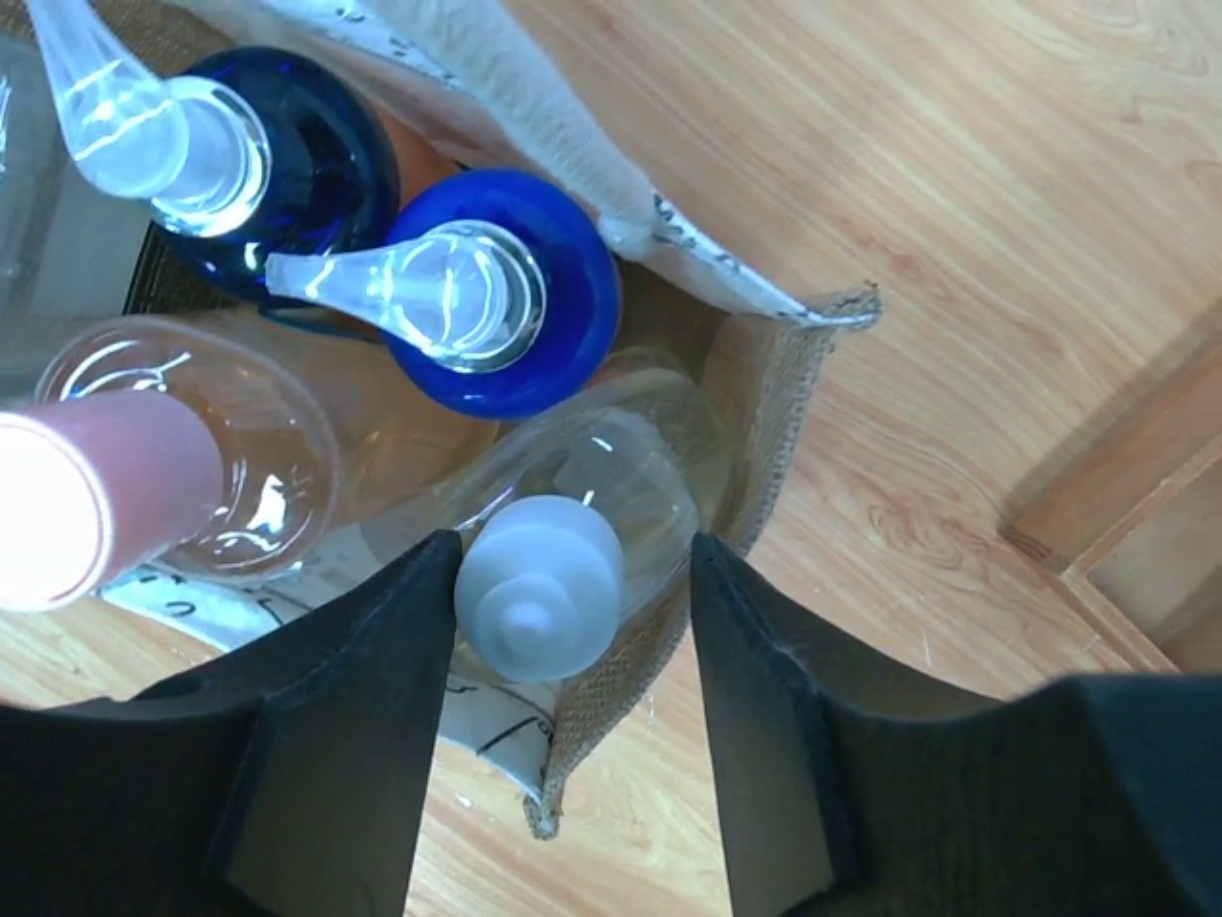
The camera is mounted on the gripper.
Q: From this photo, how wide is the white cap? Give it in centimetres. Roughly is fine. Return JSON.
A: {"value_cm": 3}
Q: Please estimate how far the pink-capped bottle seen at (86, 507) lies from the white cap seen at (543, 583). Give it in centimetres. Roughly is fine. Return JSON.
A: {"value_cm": 7}
